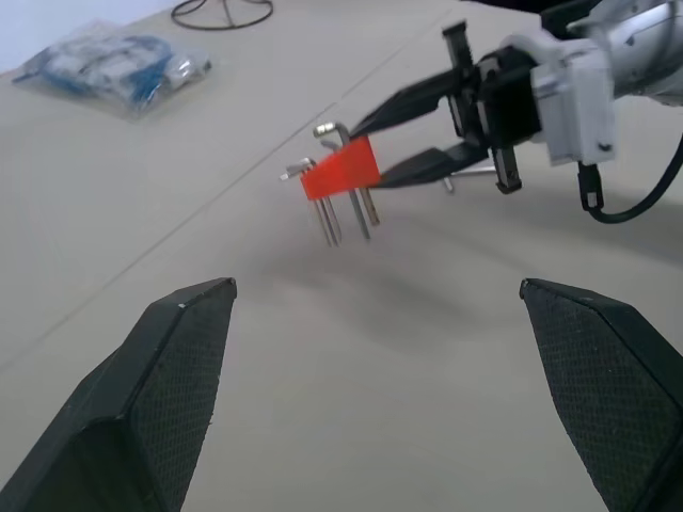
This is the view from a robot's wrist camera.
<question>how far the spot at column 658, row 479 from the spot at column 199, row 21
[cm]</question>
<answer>roughly 74.4 centimetres</answer>
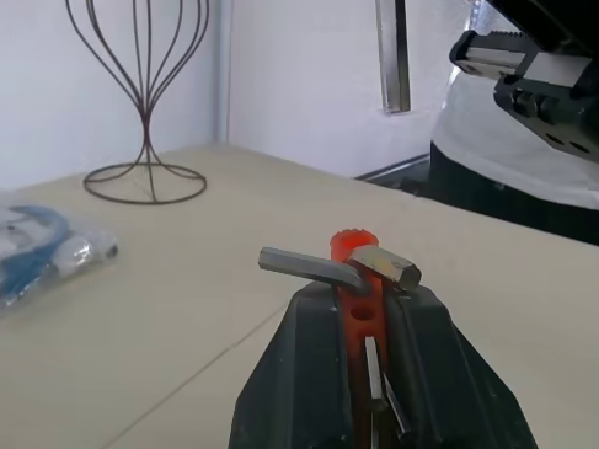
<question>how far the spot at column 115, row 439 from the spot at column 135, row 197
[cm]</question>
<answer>roughly 40.0 centimetres</answer>
